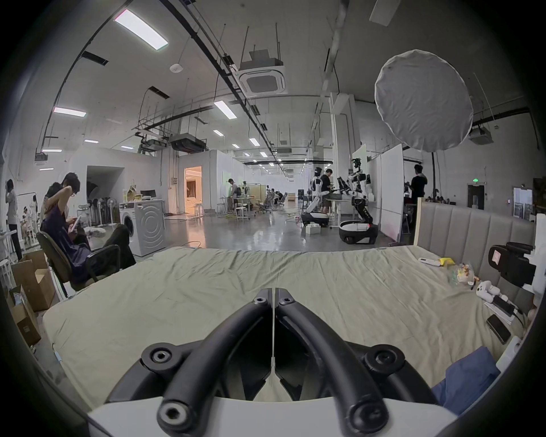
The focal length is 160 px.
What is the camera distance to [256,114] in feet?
20.735

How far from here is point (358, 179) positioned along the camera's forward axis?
2.458m

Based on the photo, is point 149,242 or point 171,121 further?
point 171,121

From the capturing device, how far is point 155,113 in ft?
14.750

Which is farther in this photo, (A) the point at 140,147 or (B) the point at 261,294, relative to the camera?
(A) the point at 140,147

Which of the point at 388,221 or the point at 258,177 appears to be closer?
the point at 388,221

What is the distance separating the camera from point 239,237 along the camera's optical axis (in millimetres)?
3440

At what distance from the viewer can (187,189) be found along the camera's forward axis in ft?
22.542

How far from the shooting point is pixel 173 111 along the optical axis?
4569mm

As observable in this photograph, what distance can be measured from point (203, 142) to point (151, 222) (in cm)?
581.9

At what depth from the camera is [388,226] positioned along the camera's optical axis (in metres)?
2.723

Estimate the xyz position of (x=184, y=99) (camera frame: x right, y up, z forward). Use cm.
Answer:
(-304.9, 412.8, 403.6)

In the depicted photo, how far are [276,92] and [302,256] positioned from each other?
3.708 metres

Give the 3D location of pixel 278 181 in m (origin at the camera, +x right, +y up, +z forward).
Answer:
(0.231, 1.717, 7.136)

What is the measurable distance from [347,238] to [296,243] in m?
0.931

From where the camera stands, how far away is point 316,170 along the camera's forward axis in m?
4.011

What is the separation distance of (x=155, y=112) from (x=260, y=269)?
24.494ft
